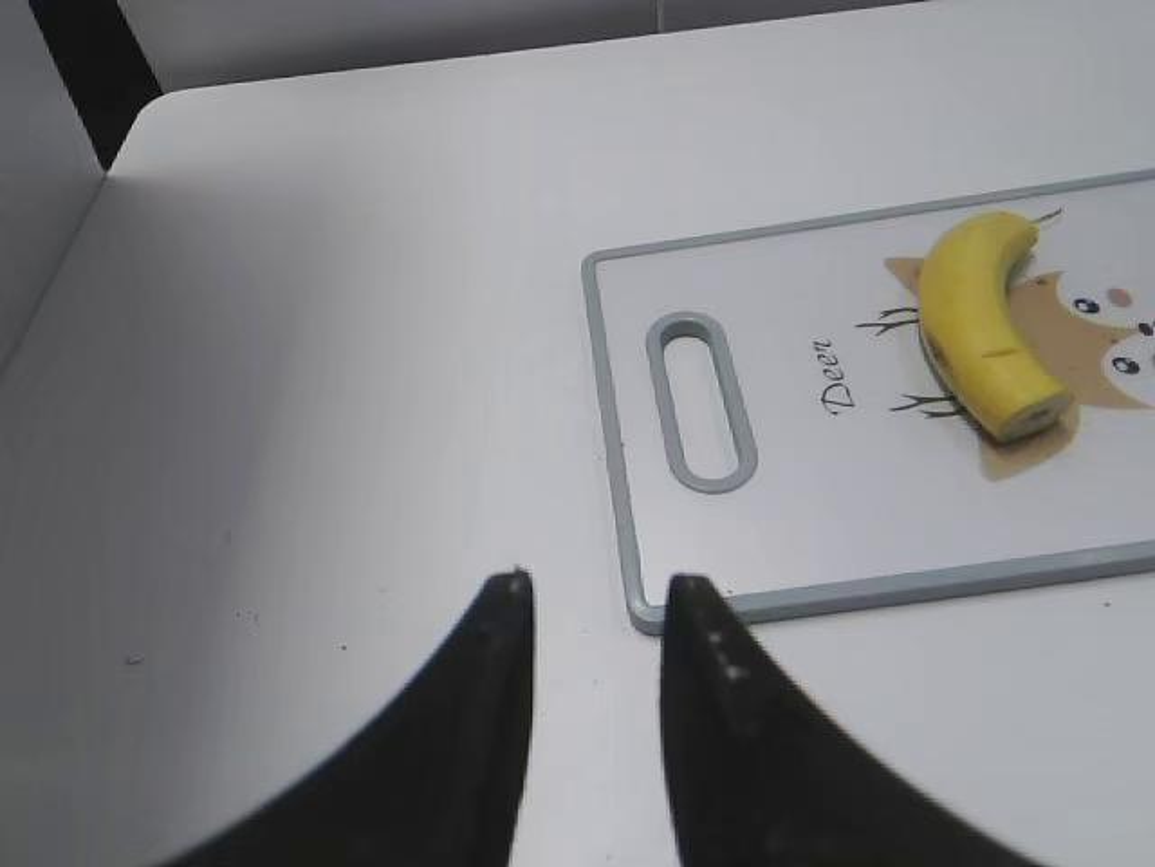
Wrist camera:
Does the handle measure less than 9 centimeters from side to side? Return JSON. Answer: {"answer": true}
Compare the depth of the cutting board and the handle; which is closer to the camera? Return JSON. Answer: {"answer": "cutting board"}
